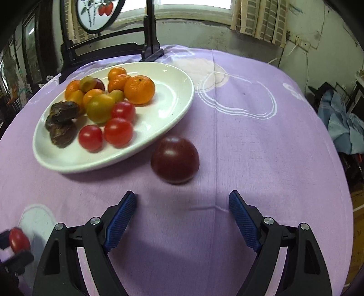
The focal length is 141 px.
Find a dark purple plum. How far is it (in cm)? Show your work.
Pixel: (175, 159)
Edges: (163, 181), (188, 139)
Apparent span = sqrt((188 - 163)^2 + (181 - 139)^2) = 49 px
Actual span ≈ 4.0 cm
Distance = focal length * actual span / apparent span = 141 * 4.0 / 49 = 11.5 cm
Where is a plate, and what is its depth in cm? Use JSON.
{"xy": [175, 96], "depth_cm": 18.8}
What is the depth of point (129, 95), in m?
0.17
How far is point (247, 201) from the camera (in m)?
0.12
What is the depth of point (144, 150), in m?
0.15
